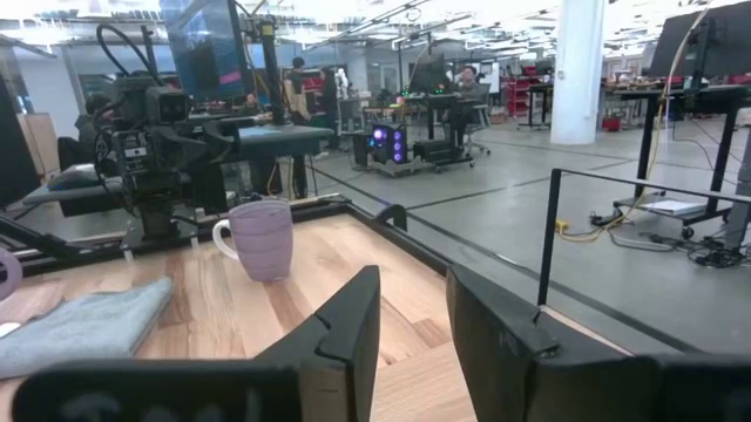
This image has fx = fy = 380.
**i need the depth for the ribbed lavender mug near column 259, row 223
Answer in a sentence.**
The estimated depth of the ribbed lavender mug near column 259, row 223 from the camera is 51.1 centimeters.

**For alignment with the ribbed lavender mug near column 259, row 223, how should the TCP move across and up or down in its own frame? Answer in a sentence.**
The gripper should go 16.8 centimeters to the left and 13.6 centimeters down.

